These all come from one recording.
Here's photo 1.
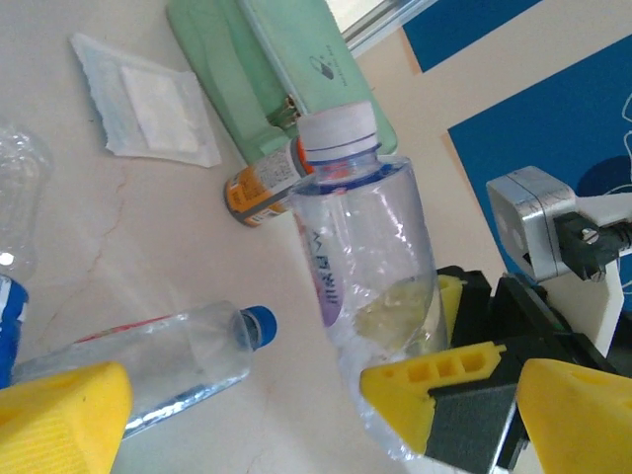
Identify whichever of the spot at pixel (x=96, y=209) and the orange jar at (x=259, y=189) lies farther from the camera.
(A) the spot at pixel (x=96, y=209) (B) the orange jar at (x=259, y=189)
(B)
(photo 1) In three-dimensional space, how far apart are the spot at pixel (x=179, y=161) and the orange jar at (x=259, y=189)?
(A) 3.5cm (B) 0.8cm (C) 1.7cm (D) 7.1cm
(D)
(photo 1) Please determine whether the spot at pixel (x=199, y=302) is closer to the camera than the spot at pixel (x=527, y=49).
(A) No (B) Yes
(B)
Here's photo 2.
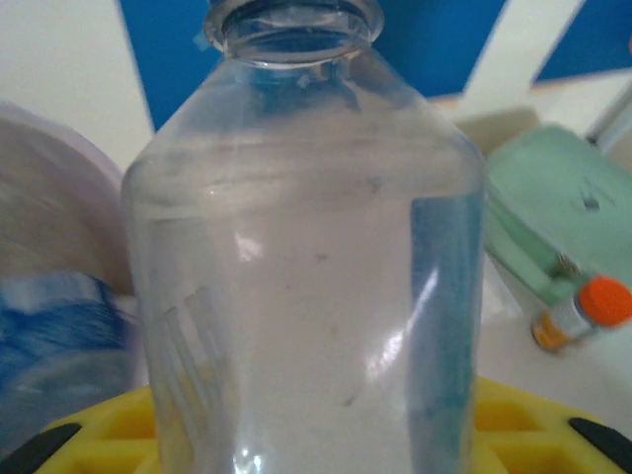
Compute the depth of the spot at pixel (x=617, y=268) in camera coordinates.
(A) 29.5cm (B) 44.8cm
(B)
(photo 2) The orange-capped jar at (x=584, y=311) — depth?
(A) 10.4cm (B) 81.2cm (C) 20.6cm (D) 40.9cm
(D)
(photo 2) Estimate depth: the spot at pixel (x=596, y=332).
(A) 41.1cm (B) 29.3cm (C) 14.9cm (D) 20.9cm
(A)
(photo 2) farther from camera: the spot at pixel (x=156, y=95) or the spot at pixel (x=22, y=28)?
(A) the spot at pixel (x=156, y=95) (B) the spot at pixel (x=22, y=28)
(A)
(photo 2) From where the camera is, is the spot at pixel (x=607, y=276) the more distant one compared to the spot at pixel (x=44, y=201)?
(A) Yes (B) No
(A)
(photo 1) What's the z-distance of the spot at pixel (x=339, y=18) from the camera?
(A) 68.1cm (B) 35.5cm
(A)
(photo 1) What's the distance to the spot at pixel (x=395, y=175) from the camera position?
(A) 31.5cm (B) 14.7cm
(B)
